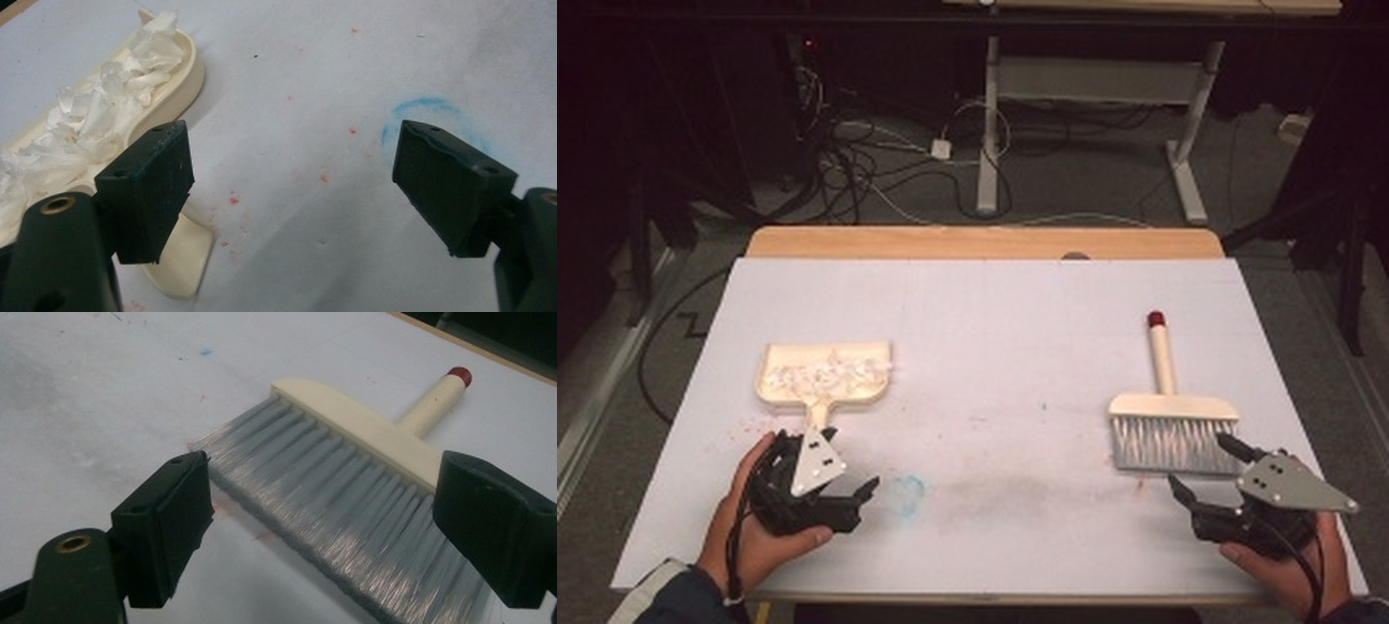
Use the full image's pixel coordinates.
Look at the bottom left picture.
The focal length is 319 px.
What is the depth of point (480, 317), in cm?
138.9
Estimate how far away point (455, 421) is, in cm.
25.7
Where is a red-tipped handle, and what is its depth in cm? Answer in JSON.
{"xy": [436, 397], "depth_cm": 25.1}
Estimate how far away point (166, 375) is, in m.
0.216
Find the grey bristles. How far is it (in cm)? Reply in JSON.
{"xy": [339, 511], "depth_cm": 15.2}
